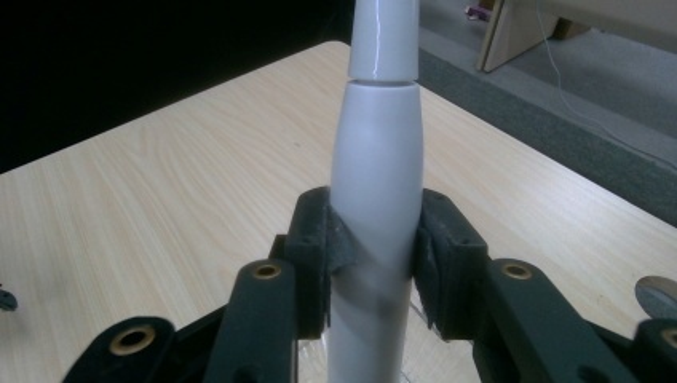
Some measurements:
What distance separates the spot at <291, 88> from the camera in cm? approx. 49.4 centimetres
Can you tell if the spot at <171, 31> is closer to the camera than the toothbrush handle @ <376, 200>? (Y/N) N
camera to the spot at <462, 134> distance pls
Give it in cm. approx. 41.7 centimetres
What's the depth of the spot at <125, 300> in this frame in cm? approx. 29.7 centimetres
